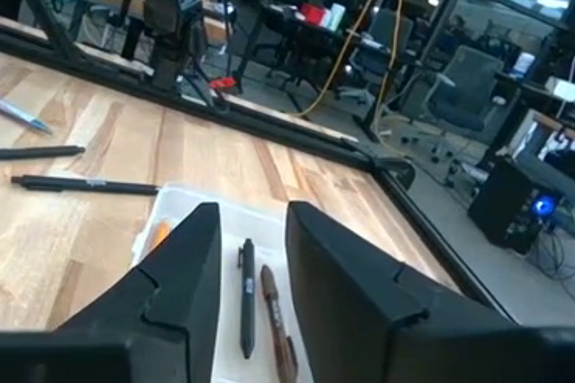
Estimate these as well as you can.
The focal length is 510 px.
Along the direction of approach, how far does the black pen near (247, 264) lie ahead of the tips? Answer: 27.5 centimeters.
